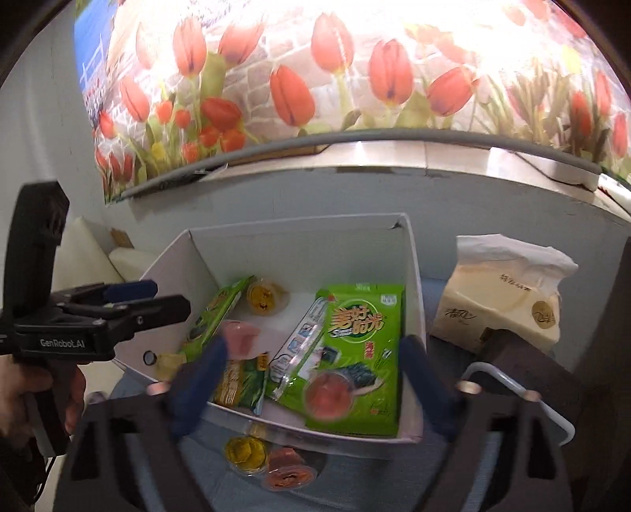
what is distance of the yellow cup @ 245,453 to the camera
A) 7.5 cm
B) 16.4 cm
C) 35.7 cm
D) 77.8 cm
B) 16.4 cm
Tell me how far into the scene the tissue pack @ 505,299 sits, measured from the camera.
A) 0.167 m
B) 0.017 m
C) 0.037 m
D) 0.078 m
A) 0.167 m
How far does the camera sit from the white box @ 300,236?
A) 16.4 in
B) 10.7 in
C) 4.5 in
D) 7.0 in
B) 10.7 in
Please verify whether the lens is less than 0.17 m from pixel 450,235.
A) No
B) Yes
A) No
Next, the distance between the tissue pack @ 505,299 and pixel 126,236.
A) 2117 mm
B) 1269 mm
B) 1269 mm
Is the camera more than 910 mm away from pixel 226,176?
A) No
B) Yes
A) No
